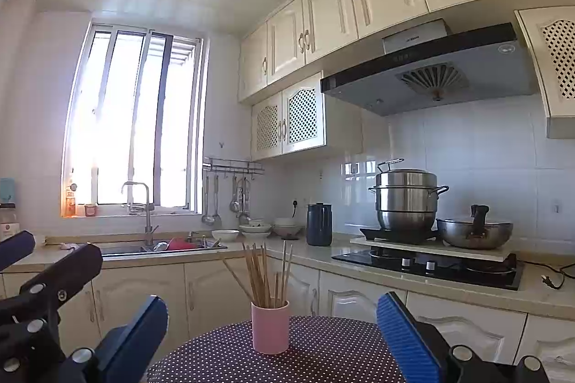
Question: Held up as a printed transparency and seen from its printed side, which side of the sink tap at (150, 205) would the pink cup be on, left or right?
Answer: right

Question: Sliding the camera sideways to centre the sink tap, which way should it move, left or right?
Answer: left

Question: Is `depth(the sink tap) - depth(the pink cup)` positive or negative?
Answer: positive

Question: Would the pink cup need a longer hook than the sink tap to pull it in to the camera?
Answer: no

